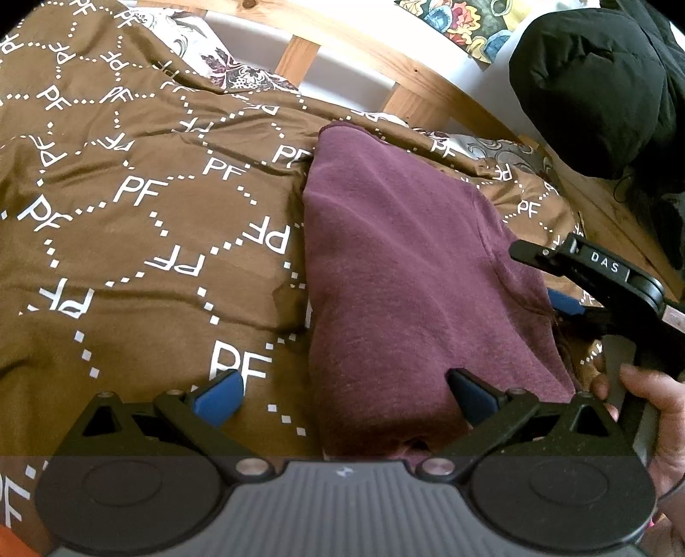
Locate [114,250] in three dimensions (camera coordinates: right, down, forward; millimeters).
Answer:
(-127, -26, 140)

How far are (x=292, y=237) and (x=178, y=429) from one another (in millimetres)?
166

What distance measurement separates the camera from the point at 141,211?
164 millimetres

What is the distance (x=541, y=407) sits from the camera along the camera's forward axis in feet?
0.272

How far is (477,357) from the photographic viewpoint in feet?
0.528

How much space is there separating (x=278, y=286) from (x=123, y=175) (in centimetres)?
13.9

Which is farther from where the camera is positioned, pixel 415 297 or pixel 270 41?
pixel 270 41

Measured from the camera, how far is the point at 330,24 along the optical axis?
33.0 cm

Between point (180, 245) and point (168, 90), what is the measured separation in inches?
7.37

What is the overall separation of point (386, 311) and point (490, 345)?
0.073 metres

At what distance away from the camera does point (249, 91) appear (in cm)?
29.1

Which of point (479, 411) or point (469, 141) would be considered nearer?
point (479, 411)

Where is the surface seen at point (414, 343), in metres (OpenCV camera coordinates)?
(0.030, 0.020, 0.139)

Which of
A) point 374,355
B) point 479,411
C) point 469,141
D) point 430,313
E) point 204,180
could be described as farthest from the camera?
point 469,141

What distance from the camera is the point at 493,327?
7.16 inches

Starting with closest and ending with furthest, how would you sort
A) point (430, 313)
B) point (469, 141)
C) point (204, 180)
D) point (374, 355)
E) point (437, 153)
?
point (374, 355)
point (430, 313)
point (204, 180)
point (437, 153)
point (469, 141)

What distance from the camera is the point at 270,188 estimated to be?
23.3cm

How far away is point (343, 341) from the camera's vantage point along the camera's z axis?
139 mm

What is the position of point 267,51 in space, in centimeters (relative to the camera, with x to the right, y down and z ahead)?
(-11.5, -36.3, 35.3)

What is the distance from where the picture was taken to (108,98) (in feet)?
0.590

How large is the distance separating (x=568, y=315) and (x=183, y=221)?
30.7cm

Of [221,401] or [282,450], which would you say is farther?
[282,450]

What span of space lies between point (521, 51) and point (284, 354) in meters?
0.444
